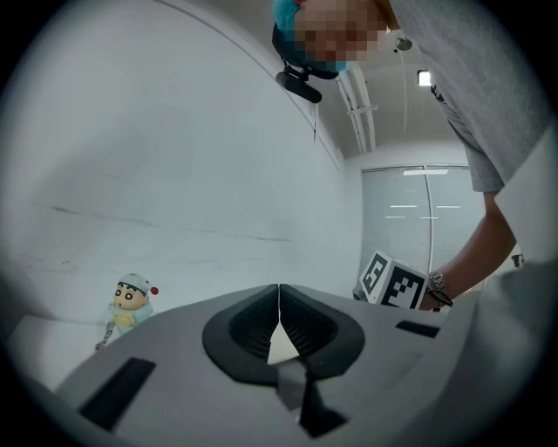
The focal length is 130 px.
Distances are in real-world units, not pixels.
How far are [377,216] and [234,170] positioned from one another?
2.121 meters

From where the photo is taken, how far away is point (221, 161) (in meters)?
0.455

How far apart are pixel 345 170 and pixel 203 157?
2.367m

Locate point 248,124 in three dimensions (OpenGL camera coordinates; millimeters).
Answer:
(-141, 471, -537)

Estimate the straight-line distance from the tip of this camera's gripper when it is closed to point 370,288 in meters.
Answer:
0.128

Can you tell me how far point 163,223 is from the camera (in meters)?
0.315

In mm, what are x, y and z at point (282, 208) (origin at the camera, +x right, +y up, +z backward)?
(26, 82, -747)

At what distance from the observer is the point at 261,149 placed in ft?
1.989

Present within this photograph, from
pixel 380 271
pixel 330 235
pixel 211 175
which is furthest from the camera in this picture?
pixel 330 235

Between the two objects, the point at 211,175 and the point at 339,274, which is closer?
the point at 211,175

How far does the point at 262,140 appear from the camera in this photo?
2.010 ft

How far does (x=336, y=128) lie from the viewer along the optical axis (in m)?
1.840

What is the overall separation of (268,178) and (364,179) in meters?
2.049

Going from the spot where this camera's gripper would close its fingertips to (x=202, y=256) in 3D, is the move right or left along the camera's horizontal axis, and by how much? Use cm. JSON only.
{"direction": "left", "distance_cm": 26.9}

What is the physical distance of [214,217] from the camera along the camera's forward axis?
448mm

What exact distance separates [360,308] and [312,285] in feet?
3.838

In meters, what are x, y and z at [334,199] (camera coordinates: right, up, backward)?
(0.678, 0.279, -1.508)

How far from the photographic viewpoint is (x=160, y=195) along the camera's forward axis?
306 mm

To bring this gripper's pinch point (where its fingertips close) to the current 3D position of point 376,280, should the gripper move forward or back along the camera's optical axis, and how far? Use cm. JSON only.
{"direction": "forward", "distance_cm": 3.3}

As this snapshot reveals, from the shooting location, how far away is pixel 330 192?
138.8 cm

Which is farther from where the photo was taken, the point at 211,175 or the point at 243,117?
the point at 243,117

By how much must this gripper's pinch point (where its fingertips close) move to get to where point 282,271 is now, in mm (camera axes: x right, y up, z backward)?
(19, -239, -639)

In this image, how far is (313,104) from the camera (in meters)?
1.184

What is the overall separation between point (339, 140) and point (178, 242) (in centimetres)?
262.8

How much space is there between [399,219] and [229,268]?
227.2cm

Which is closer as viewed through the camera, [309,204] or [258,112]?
[258,112]

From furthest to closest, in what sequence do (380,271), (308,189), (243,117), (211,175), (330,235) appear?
1. (330,235)
2. (308,189)
3. (243,117)
4. (211,175)
5. (380,271)
